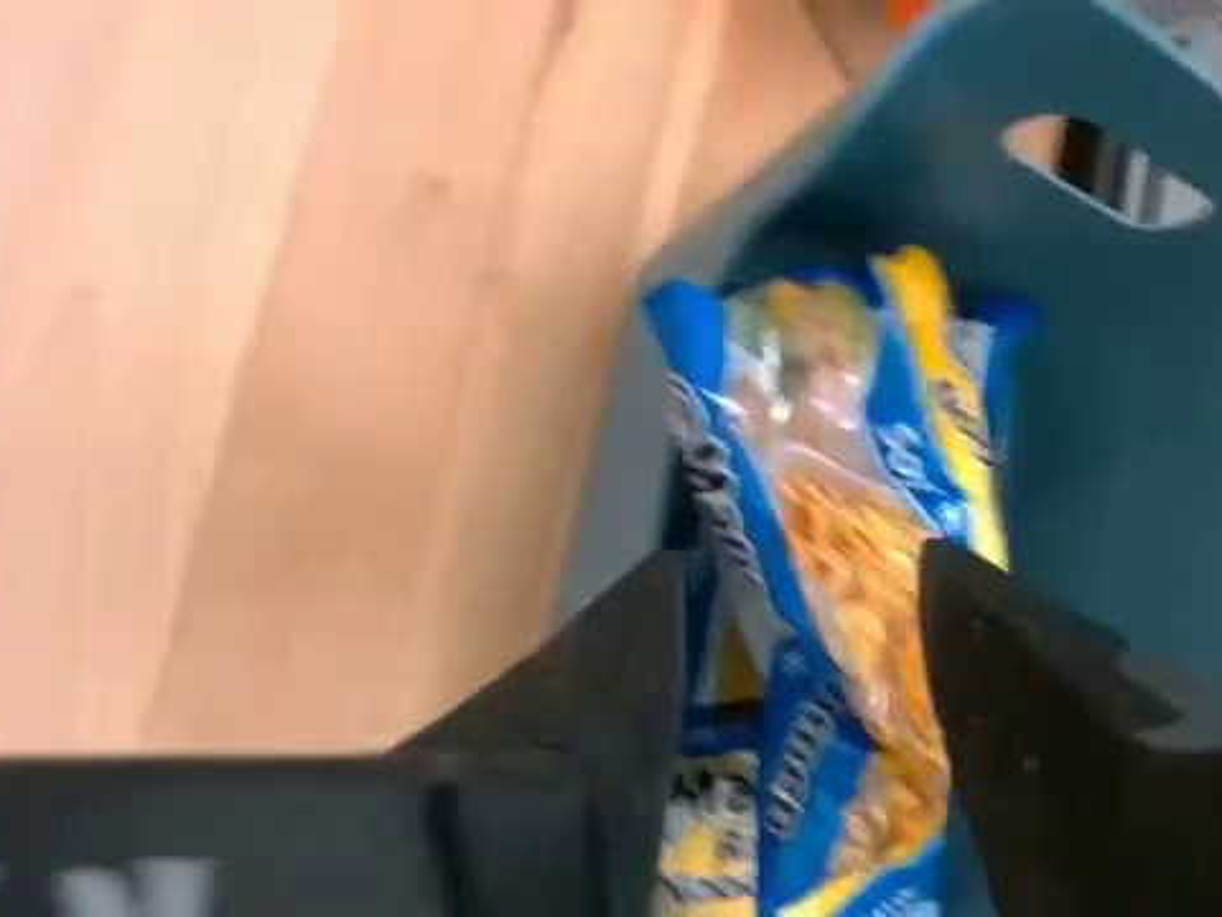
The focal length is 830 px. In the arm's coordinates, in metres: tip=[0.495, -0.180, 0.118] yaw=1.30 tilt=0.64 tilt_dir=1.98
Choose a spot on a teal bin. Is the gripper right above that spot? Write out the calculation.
Teal bin: pixel (1213, 383)
Spot straight below the gripper: (514, 544)
Offset right in the picture ≈ 0.175 m
Offset up in the picture ≈ 0.044 m
Picture right, in the arm's axes = (cos(yaw), sin(yaw)) = (cos(1.30), sin(1.30)) = (0.267, 0.964)
Picture up, in the arm's axes = (-sin(yaw), cos(yaw)) = (-0.964, 0.267)
Move = offset right × picture right + offset up × picture up = 0.175 × (0.267, 0.964) + 0.044 × (-0.964, 0.267) = (0.004, 0.180) m
New position = tip + move = (0.495, -0.180) + (0.004, 0.180) = (0.499, 0.000) m
Length of the move = √(0.004² + 0.180²) = 0.180 m
Lined up (within 0.02 m)? 0.180 ≥ 0.02, so no
